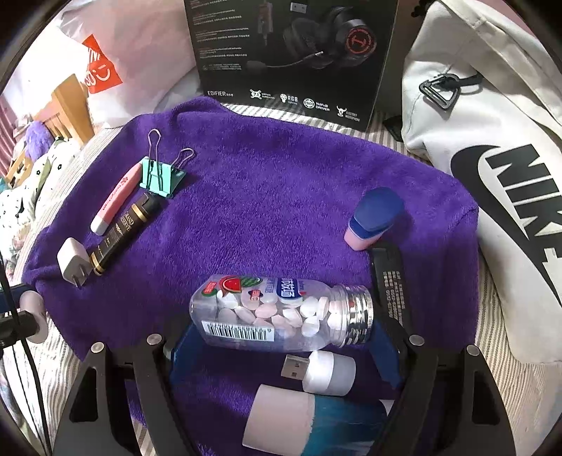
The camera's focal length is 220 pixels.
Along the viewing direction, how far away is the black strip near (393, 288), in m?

0.111 meters.

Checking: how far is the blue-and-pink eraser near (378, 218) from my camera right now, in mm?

107 millimeters.

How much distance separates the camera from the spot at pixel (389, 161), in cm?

13.2 centimeters.

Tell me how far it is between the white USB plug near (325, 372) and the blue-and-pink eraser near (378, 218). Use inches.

3.2 inches.

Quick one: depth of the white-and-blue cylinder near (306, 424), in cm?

6.3 centimeters.

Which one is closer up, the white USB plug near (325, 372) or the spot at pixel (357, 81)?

The white USB plug near (325, 372).

